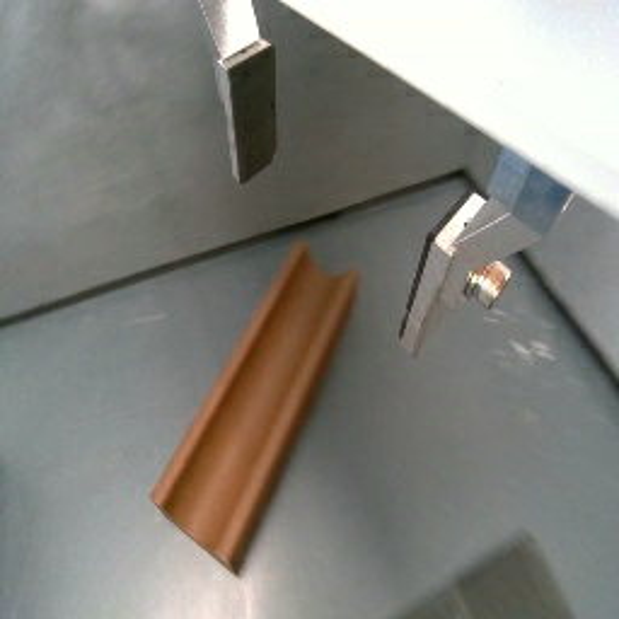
please estimate depth for the surface at (250, 240)
Answer in centimetres.
Answer:
29.9 cm
Could you estimate how far the surface at (472, 482) is from the camera? Answer in centimetres.
Answer:
21.8 cm
Find out if the surface at (267, 400) is farther than 10 cm from the camera
True or false?
Answer:
True
Distance from camera: which is greater, the surface at (146, 218) or the surface at (436, 511)?
Answer:
The surface at (146, 218)
distance camera the surface at (588, 458)
Answer in centimetres.
Answer:
22.5 cm
What's the range from the camera to the surface at (129, 257)? Answer in centimetres.
Answer:
26.9 cm
